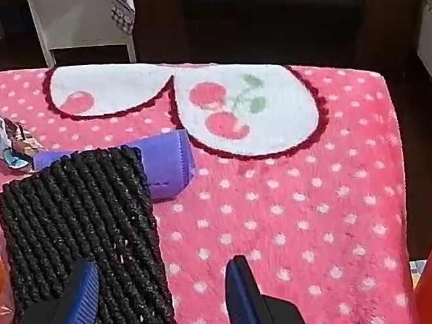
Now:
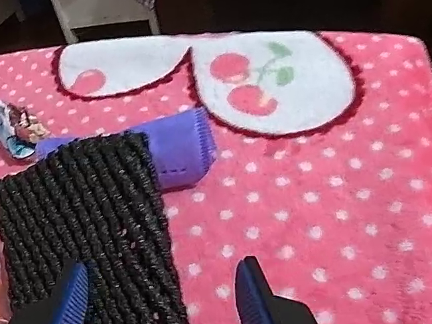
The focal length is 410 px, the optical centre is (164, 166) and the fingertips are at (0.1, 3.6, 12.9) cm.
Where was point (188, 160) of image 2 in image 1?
[170, 175]
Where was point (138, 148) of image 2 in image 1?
[132, 160]
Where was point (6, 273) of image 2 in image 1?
[8, 266]
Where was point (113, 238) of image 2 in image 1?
[109, 235]
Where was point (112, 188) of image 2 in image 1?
[109, 194]
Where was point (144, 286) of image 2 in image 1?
[136, 274]
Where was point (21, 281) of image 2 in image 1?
[23, 273]
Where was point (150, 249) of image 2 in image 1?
[141, 244]
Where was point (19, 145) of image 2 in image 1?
[14, 156]
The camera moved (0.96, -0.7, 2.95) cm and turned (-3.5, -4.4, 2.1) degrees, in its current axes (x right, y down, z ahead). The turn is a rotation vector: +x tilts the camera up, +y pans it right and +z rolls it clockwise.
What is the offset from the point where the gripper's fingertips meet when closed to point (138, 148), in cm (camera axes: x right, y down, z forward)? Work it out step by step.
In image 1: (132, 160)
Lens distortion: small
With the camera's turn undone = (132, 160) rotated by (3.5, 4.4, -2.1) degrees = (163, 136)
Shift in x = 163 − 138 = 25 px
Pixels from centre = 163 − 164 = -1 px
Depth = (focal length × move right − pixels from centre × move ahead) ÷ shift = (410 × 0.96 − (-1) × 2.95) ÷ 25 = (393.6 − (-2.95)) ÷ 25 = 396.55 ÷ 25 = 15.9 cm
Right of the camera = (x − centre x) × depth ÷ focal length = (138 − 164) × 15.9 ÷ 410 = -1.0 cm
Down from the camera = (y − centre y) × depth ÷ focal length = (148 − 166) × 15.9 ÷ 410 = -0.7 cm
From the fingertips = (right, down, depth) − fingertips = (-1.0, -0.7, 15.9) − (0.1, 3.6, 12.9) = (-1.1, -4.3, 3.0) cm
Between the fingers? no
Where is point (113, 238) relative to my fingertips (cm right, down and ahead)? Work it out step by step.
In image 1: (109, 235)
Lens distortion: small
With the camera's turn undone = (109, 235) rotated by (3.5, 4.4, -2.1) degrees = (143, 210)
Shift in x = 143 − 113 = 30 px
Pixels from centre = 143 − 164 = -21 px
Depth = (focal length × move right − pixels from centre × move ahead) ÷ shift = (410 × 0.96 − (-21) × 2.95) ÷ 30 = (393.6 − (-61.95)) ÷ 30 = 455.55 ÷ 30 = 15.2 cm
Right of the camera = (x − centre x) × depth ÷ focal length = (113 − 164) × 15.2 ÷ 410 = -1.9 cm
Down from the camera = (y − centre y) × depth ÷ focal length = (238 − 166) × 15.2 ÷ 410 = 2.7 cm
From the fingertips = (right, down, depth) − fingertips = (-1.9, 2.7, 15.2) − (0.1, 3.6, 12.9) = (-2.0, -0.9, 2.3) cm
Between the fingers? no
